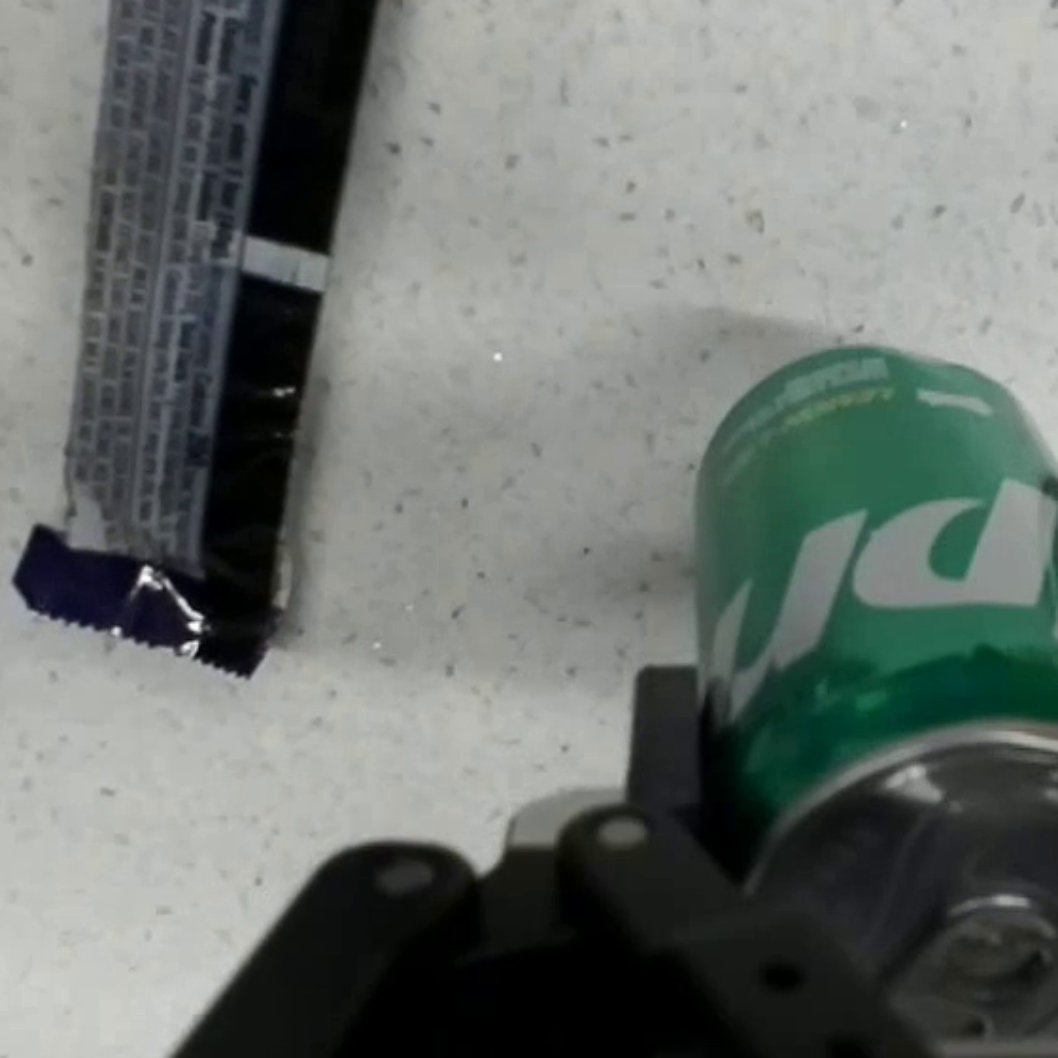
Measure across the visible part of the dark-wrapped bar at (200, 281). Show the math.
Physical size ≈ 3.6 cm
Edge pixels: (85, 263), (322, 301)
Size in pixels = √((322 - 85)² + (301 - 263)²) = 240 px
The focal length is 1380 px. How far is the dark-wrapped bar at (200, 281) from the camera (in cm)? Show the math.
Depth = focal length · physical size / size in pixels = 1380 · 3.6 / 240 = 20.7 cm
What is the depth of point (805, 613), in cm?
14.4
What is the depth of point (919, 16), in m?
0.22
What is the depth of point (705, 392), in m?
0.25
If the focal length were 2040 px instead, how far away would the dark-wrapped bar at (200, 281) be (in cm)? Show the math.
Depth = focal length · physical size / size in pixels = 2040 · 3.6 / 240 = 30.6 cm
